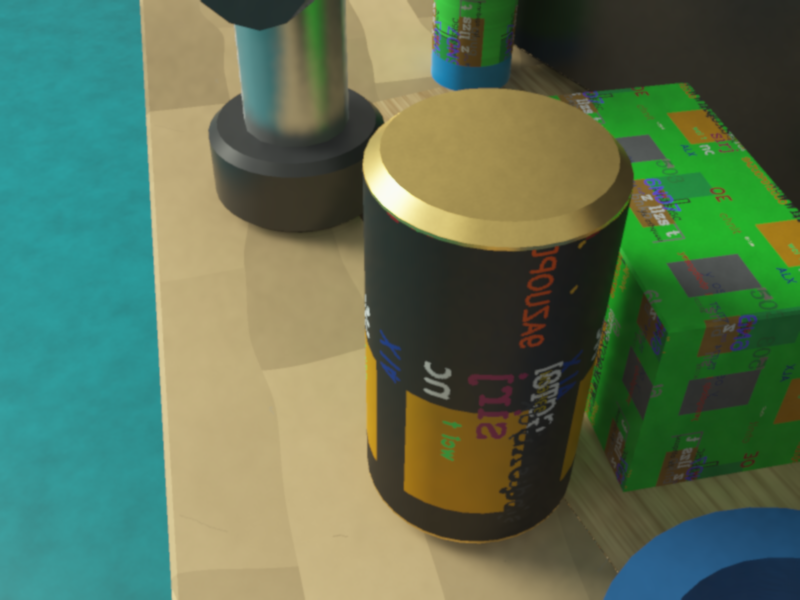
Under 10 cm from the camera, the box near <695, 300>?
no
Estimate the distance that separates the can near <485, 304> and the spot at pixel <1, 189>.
162.5 cm
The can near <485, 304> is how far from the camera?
22.0 cm
